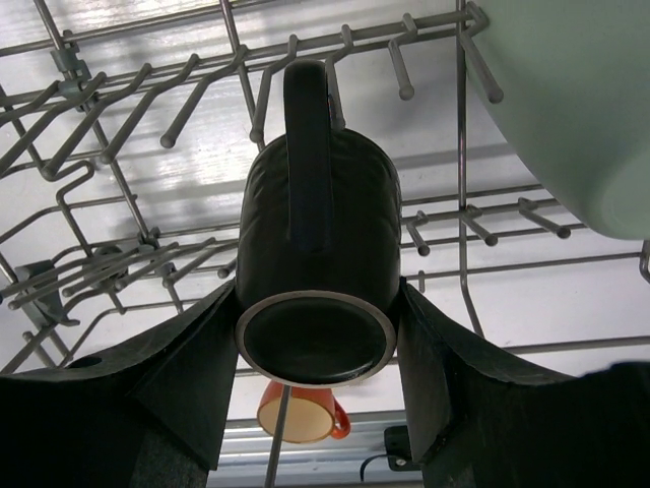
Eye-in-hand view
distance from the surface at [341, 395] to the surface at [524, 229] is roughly 23.3 centimetres
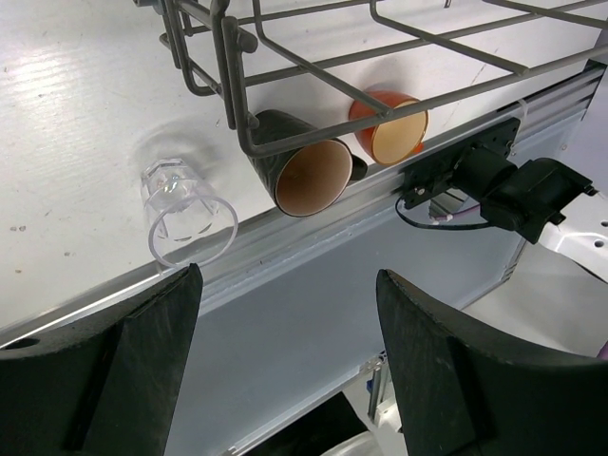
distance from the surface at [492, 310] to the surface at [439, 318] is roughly 117.6 centimetres
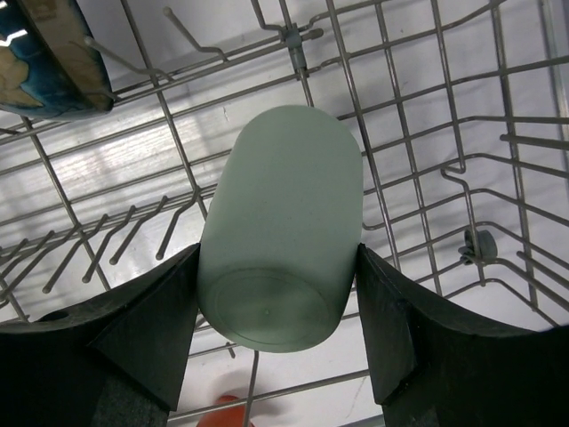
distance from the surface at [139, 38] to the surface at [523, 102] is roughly 32.1 centimetres
